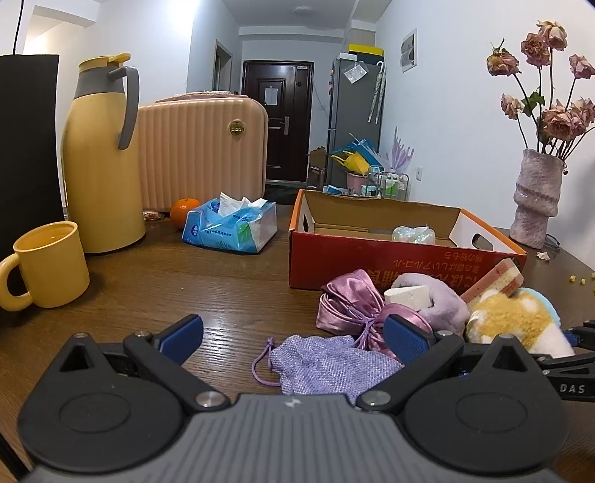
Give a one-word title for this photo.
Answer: Tabletop
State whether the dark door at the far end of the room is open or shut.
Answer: The door is shut.
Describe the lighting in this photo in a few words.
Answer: Bright indoor lighting, pale walls
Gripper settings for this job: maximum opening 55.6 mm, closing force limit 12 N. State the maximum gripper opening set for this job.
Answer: The maximum gripper opening is set to 55.6 mm.
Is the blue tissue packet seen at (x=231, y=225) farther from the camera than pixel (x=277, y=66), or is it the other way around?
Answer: Pixel (x=277, y=66).
